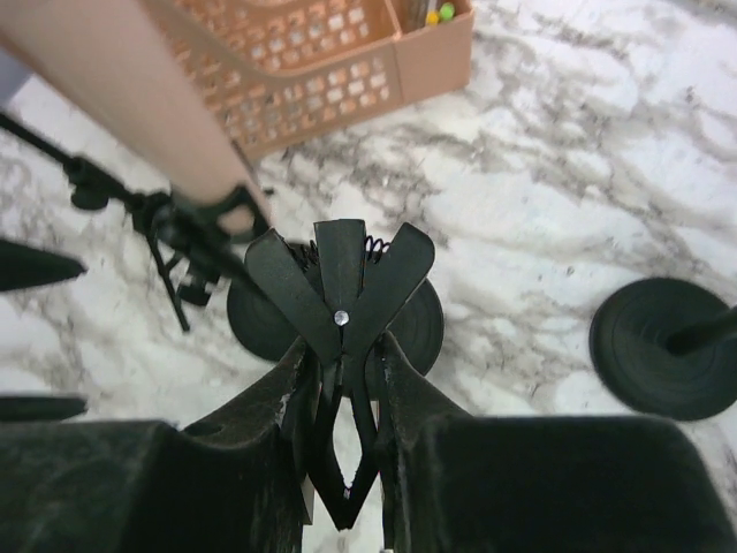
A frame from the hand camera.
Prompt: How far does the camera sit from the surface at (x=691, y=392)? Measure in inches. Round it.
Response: 13

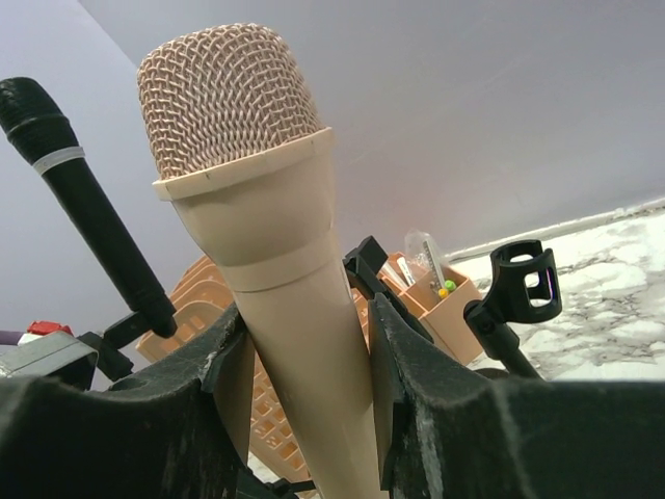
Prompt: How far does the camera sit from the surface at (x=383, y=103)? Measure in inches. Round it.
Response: 24

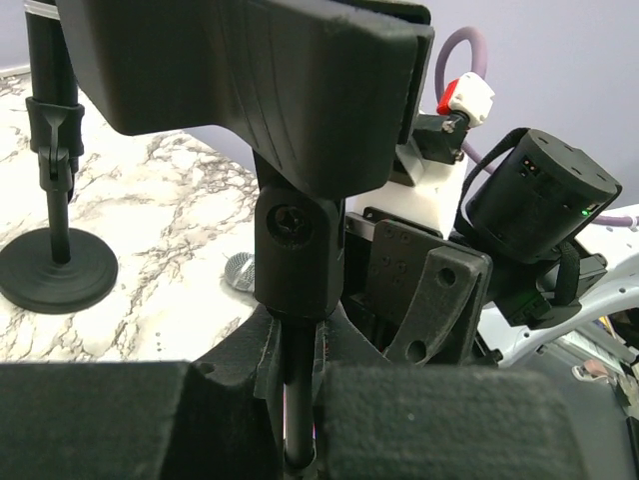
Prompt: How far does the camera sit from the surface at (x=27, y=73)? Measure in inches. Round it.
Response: 25

